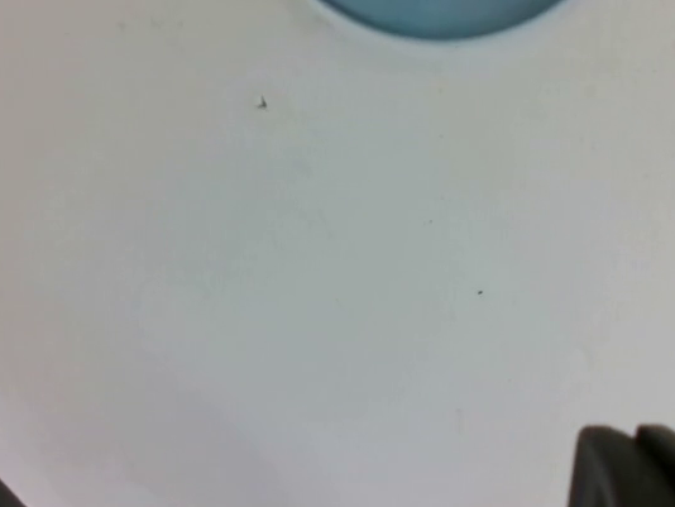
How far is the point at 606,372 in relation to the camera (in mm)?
375

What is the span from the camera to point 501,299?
1.235ft

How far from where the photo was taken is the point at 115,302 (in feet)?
1.195

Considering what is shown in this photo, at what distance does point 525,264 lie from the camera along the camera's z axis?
0.380 m

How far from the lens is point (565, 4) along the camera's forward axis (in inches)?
15.73

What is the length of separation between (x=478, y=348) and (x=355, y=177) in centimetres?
10.3

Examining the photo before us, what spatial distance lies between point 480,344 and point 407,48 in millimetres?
152

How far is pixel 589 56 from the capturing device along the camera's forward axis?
39.7cm

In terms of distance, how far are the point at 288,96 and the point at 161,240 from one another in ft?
0.313

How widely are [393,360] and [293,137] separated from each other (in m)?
0.121

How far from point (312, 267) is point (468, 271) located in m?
0.076

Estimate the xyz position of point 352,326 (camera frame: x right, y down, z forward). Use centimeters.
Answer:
(0.7, 3.6, 37.0)

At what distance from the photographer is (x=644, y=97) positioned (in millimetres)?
396

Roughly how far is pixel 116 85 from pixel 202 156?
5.5 centimetres

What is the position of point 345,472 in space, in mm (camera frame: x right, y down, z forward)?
(4, 103, 359)

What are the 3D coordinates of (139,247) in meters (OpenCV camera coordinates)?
(-0.095, -0.003, 0.369)

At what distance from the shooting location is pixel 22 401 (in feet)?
1.164

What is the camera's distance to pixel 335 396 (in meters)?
0.364
